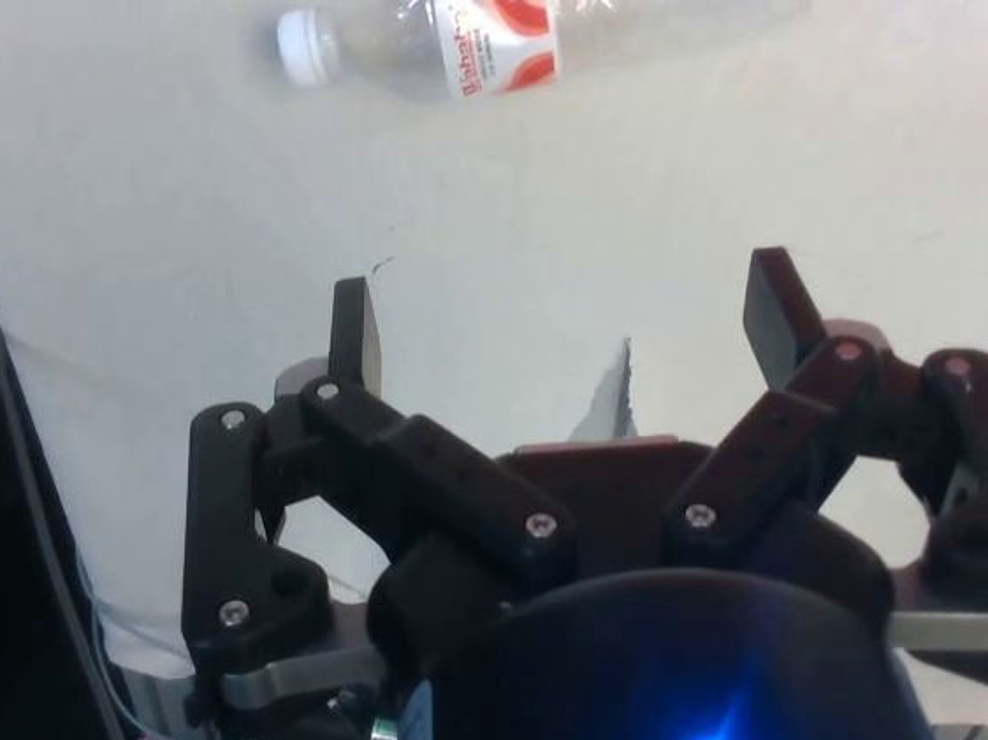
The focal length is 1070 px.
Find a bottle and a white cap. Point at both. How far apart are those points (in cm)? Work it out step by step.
Bottle: at (428, 48), depth ≈ 45.8 cm
White cap: at (306, 39), depth ≈ 47.3 cm
Difference in the image plane ≈ 5.4 cm
Depth difference = 47.3 - 45.8 = 1.5 cm
Distance = sqrt(difference in the image plane^2 + depth difference^2) = sqrt(5.4^2 + 1.5^2) = 5.6 cm
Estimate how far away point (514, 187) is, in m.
0.571
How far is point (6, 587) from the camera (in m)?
1.154
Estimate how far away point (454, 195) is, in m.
0.574
